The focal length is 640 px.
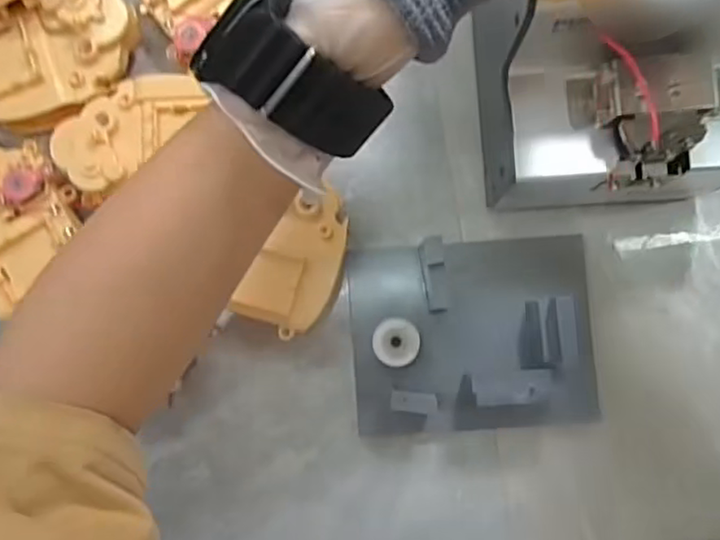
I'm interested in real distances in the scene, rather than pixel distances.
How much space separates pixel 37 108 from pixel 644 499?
1.362 ft

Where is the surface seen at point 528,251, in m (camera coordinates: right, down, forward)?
(0.099, -0.011, 0.374)

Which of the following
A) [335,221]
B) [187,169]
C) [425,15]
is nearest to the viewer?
[425,15]

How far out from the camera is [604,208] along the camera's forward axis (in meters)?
0.385

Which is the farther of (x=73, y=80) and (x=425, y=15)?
(x=73, y=80)

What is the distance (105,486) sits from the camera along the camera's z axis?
0.206 metres

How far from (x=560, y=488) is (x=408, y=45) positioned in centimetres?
28.7

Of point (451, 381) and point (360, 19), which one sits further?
point (451, 381)

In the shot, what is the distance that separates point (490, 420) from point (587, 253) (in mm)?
113

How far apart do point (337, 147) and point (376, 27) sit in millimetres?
39

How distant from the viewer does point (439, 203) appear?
1.271 ft

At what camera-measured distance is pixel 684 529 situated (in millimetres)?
362

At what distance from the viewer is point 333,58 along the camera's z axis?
0.176m

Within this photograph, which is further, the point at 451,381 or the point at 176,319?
the point at 451,381

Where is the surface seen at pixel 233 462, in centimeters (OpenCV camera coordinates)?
(-7.4, 11.2, 37.8)

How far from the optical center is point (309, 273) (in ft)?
1.165

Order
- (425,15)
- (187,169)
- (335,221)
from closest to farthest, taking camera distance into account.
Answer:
(425,15), (187,169), (335,221)

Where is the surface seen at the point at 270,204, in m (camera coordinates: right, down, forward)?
(-0.029, -0.021, 0.205)

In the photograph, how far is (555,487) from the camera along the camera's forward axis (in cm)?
37.1

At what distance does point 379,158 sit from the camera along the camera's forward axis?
1.273ft

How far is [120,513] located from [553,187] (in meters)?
0.289

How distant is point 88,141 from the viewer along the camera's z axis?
14.47 inches

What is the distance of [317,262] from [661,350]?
209mm
